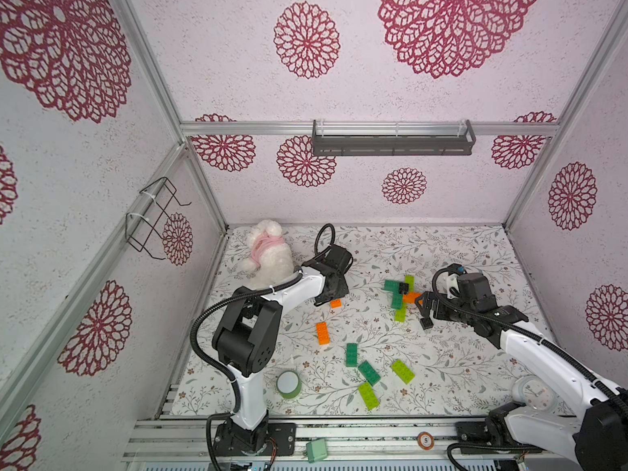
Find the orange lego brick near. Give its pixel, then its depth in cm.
(322, 328), 93.7 cm
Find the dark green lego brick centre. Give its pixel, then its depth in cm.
(393, 286), 101.1 cm
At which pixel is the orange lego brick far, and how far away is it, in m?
(410, 298), 0.977 m
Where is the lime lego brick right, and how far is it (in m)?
(409, 280), 1.035 m
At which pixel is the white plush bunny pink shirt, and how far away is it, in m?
(269, 261), 1.033 m
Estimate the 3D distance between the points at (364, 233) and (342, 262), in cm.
44.0
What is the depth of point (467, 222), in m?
1.274
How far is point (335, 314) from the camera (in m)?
0.985
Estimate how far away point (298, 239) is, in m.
1.194
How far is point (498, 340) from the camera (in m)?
0.586
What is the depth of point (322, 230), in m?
0.880
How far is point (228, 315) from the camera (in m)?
0.523
